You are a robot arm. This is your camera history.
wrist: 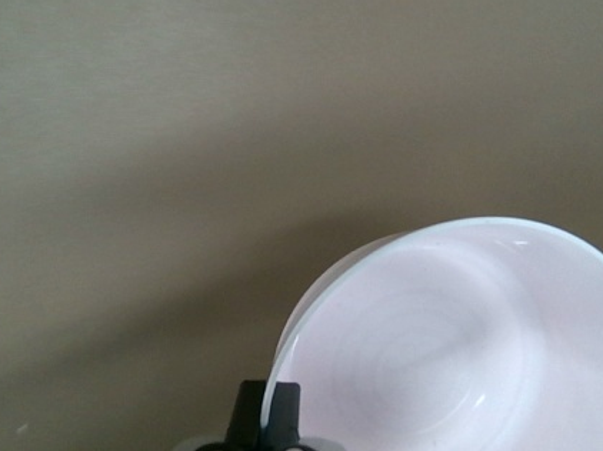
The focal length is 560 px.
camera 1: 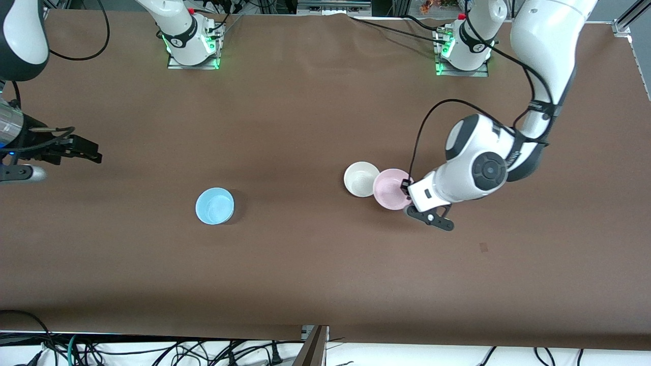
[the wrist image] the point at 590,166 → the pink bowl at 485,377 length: 169 millimetres
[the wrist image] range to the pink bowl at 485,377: 202 millimetres
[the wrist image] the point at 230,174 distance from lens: 267 millimetres
